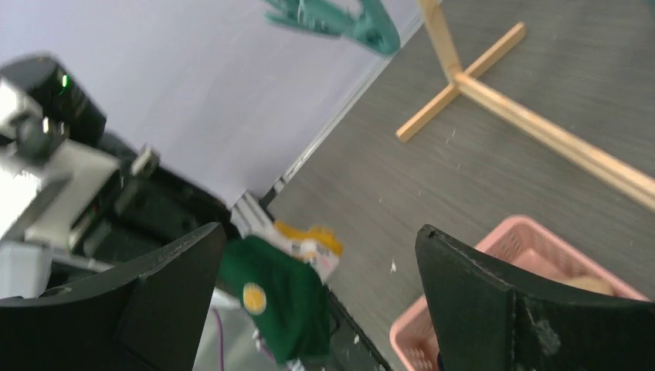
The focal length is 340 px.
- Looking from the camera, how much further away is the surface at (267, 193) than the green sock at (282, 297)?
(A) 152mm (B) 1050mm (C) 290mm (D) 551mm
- (D)
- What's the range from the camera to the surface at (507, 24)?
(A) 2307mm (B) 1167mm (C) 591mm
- (C)
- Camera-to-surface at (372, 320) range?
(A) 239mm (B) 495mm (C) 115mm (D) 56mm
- (B)
